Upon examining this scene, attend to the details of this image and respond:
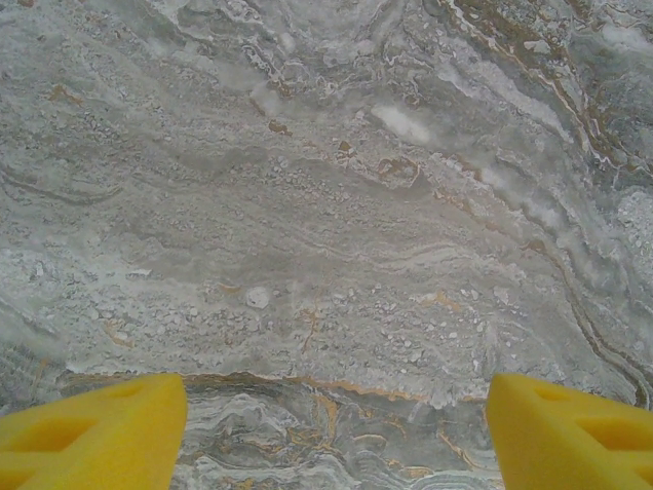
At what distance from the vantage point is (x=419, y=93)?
0.696 feet

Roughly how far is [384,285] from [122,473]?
5.88 inches

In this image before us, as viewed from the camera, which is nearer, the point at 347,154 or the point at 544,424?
the point at 544,424

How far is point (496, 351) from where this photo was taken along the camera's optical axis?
0.680 feet

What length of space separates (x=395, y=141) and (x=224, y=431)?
6.41 inches

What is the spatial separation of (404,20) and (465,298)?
151 millimetres

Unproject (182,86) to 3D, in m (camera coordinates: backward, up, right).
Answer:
(-0.192, 0.075, -0.069)

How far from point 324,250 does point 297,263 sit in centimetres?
1.5

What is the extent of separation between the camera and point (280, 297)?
191 mm

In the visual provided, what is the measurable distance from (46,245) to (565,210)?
260 mm

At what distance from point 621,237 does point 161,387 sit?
0.824 ft

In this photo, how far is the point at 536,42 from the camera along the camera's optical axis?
0.745ft

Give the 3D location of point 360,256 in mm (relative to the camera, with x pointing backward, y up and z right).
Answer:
(-199, -6, 17)

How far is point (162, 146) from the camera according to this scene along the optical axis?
18.8 cm

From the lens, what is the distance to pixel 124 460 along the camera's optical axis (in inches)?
2.59

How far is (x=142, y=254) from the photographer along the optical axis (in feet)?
0.60

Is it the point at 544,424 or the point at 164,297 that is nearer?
the point at 544,424

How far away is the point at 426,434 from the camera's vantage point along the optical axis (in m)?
0.20

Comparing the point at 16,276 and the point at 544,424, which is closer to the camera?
the point at 544,424

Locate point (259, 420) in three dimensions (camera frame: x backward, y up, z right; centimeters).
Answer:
(-18.5, -8.1, -3.1)

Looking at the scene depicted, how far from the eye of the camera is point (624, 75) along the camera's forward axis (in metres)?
0.24
